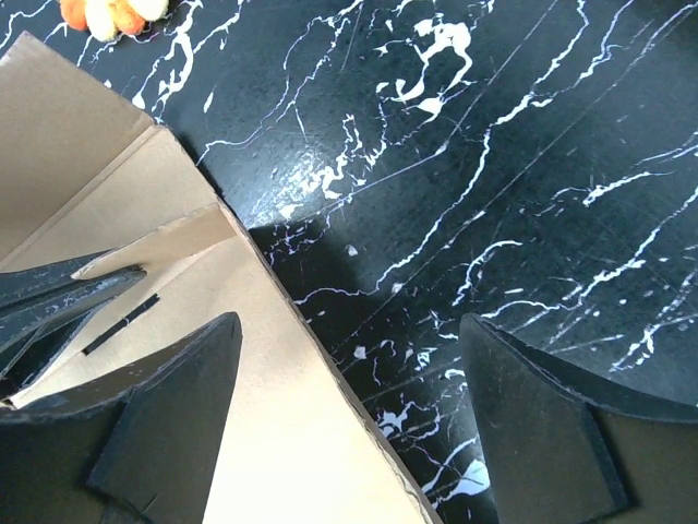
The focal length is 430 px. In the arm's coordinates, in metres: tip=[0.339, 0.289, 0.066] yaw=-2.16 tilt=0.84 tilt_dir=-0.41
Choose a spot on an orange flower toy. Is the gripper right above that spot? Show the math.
Orange flower toy: pixel (107, 19)
Going straight down, the gripper lands at: (371, 302)
Offset right in the image ≈ -0.127 m
Offset up in the image ≈ 0.138 m
Image right, in the arm's axes = (cos(yaw), sin(yaw)) = (cos(-2.16), sin(-2.16)) = (-0.556, -0.831)
Image up, in the arm's axes = (-sin(yaw), cos(yaw)) = (0.831, -0.556)
Move = offset right · image right + offset up · image up = -0.127 · (-0.556, -0.831) + 0.138 · (0.831, -0.556) = (0.185, 0.029) m
New position = tip + move = (0.339, 0.289) + (0.185, 0.029) = (0.524, 0.318) m
Distance to move = √(0.185² + 0.029²) = 0.187 m
Lined up (within 0.02 m)? 0.187 ≥ 0.02, so no
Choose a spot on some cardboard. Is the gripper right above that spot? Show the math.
Cardboard: pixel (98, 179)
Going straight down, the gripper lands at: (371, 302)
Offset right in the image ≈ -0.137 m
Offset up in the image ≈ 0.061 m
Image right, in the arm's axes = (cos(yaw), sin(yaw)) = (cos(-2.16), sin(-2.16)) = (-0.556, -0.831)
Image up, in the arm's axes = (-sin(yaw), cos(yaw)) = (0.831, -0.556)
Move = offset right · image right + offset up · image up = -0.137 · (-0.556, -0.831) + 0.061 · (0.831, -0.556) = (0.127, 0.080) m
New position = tip + move = (0.339, 0.289) + (0.127, 0.080) = (0.466, 0.369) m
Distance to move = √(0.127² + 0.080²) = 0.150 m
Lined up (within 0.02 m)? 0.150 ≥ 0.02, so no
